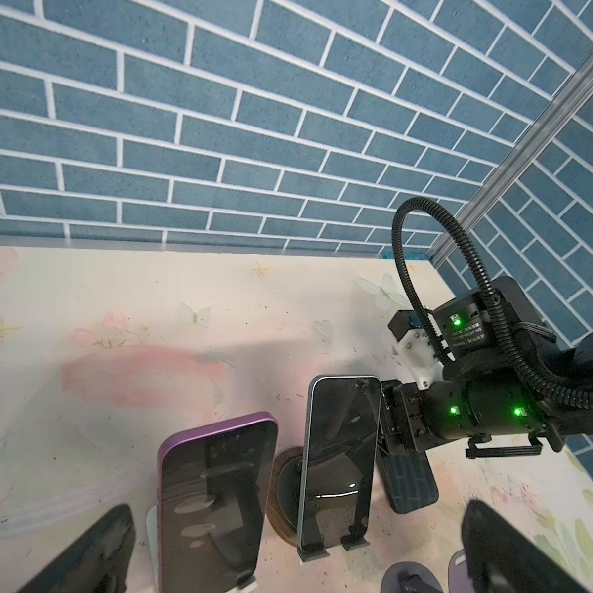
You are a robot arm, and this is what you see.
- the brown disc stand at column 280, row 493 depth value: 0.33 m.
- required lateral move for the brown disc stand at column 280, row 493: Left.
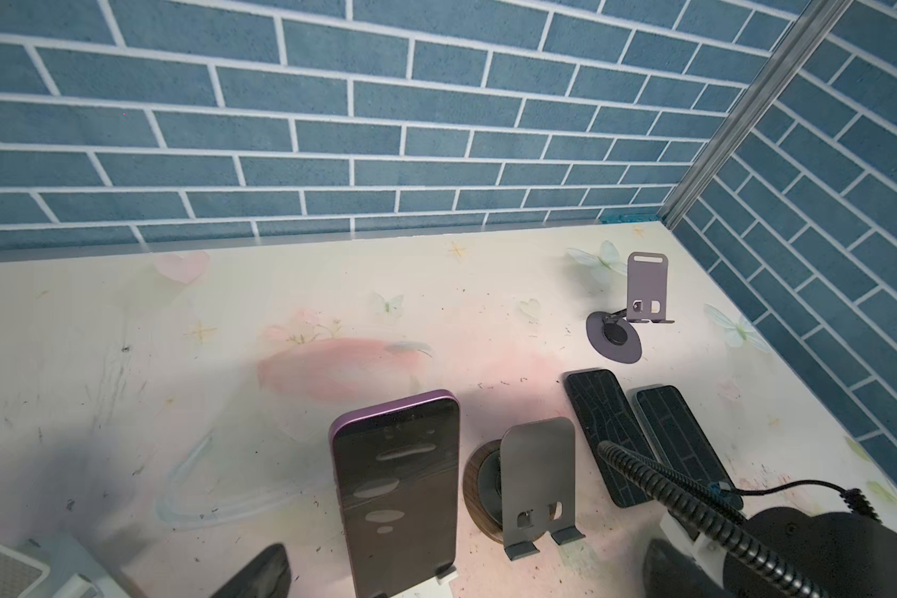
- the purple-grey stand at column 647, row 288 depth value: 0.44 m.
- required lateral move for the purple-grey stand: Right.
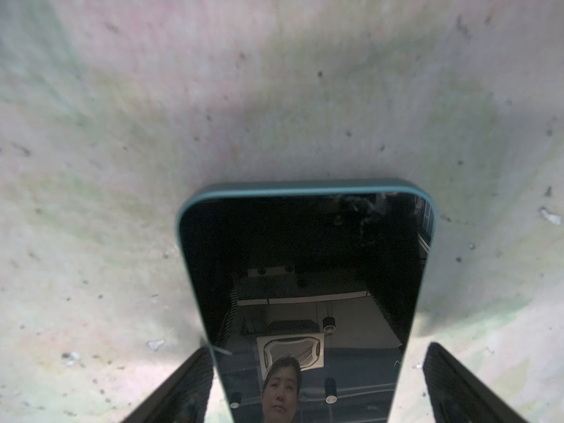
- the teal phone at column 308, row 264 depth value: 0.07 m.
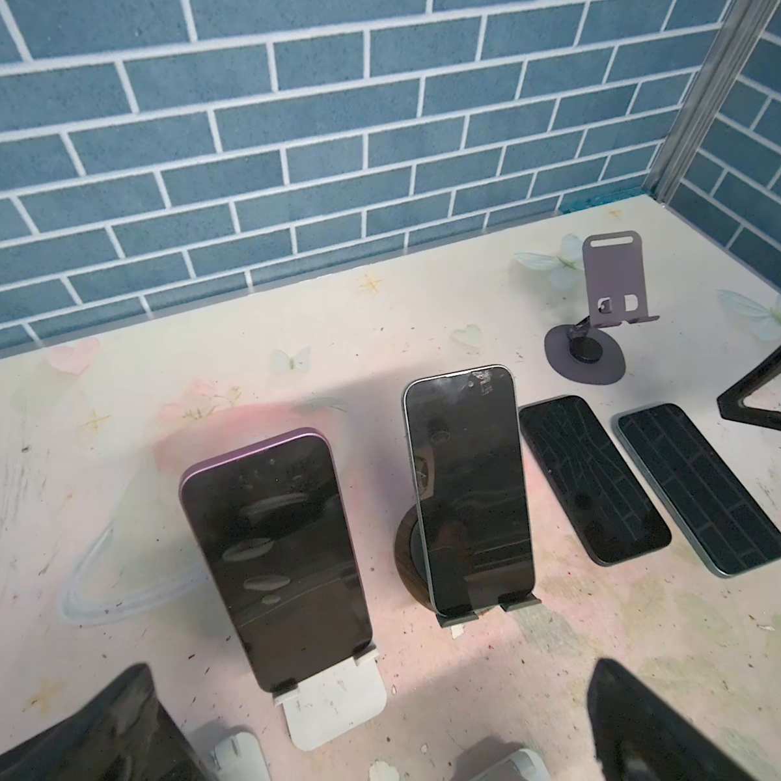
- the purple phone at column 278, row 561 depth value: 0.22 m.
